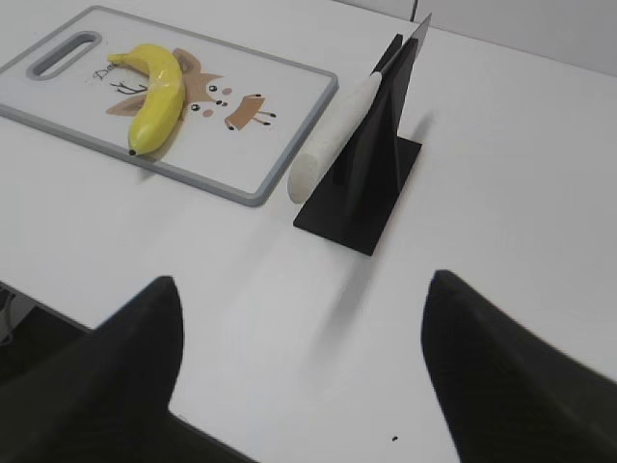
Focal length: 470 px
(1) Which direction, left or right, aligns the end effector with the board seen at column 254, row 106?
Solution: left
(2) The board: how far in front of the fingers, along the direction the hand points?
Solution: 42.8cm
